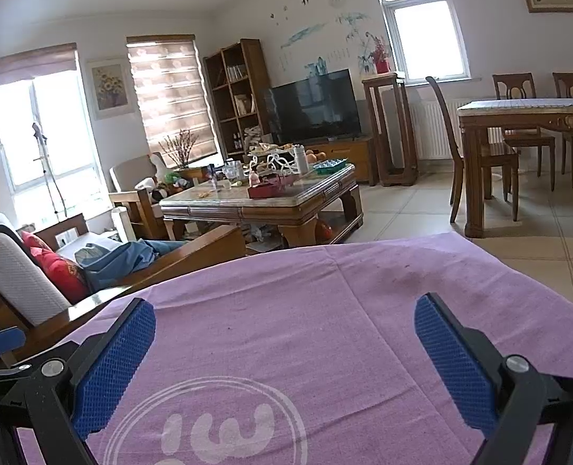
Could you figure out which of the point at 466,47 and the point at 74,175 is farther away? point at 74,175
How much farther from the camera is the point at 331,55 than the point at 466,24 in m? 1.04
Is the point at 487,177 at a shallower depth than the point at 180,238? yes
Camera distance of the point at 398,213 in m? 2.44
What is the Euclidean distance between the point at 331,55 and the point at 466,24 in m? 1.63
